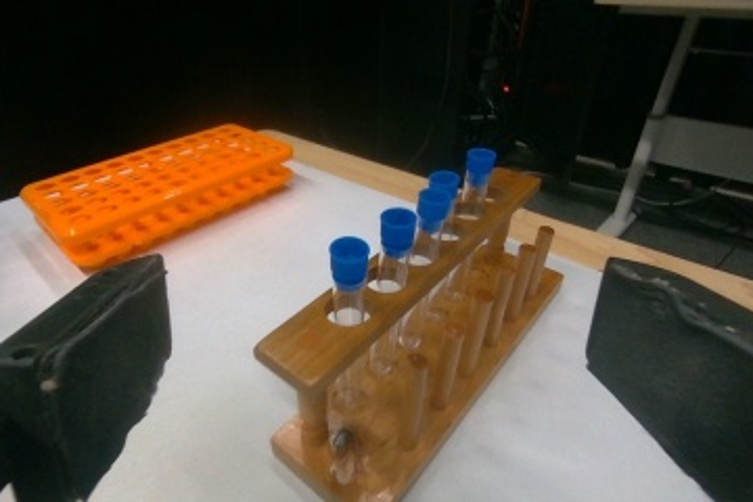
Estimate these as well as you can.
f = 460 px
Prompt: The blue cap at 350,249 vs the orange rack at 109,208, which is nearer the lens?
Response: The blue cap, I think.

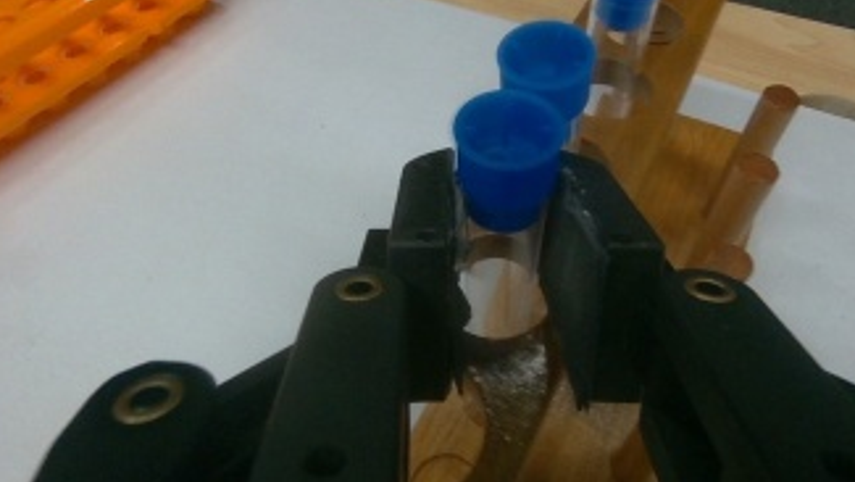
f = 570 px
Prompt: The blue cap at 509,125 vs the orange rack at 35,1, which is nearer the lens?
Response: The blue cap, I think.

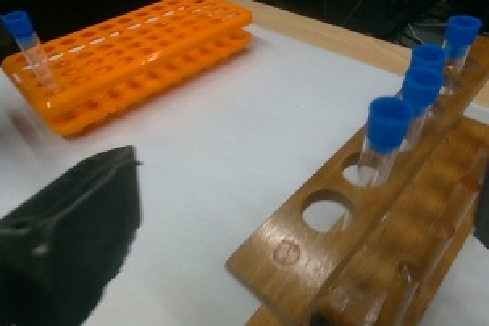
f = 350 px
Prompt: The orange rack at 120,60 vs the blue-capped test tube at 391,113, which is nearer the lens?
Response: The blue-capped test tube, I think.

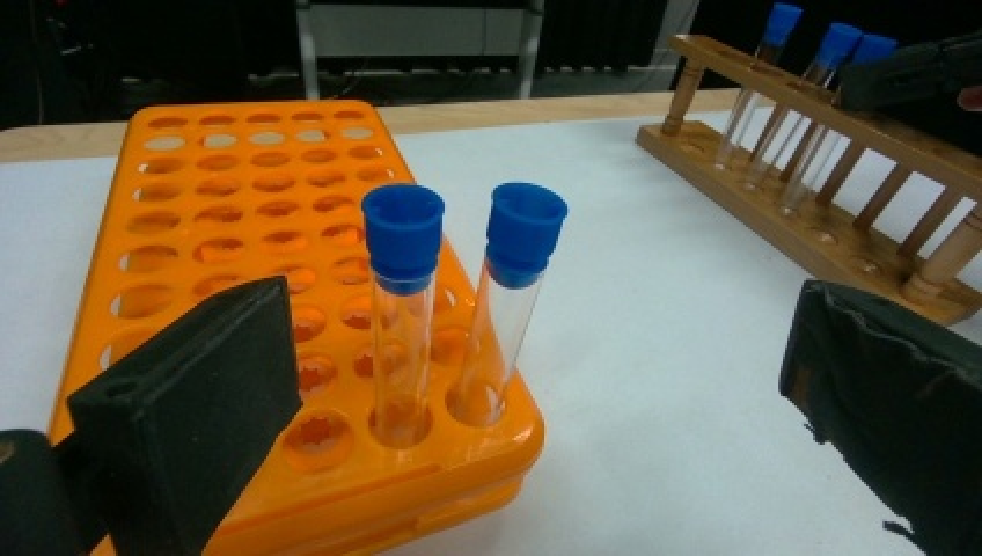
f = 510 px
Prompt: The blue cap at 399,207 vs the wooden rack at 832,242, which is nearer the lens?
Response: The blue cap, I think.

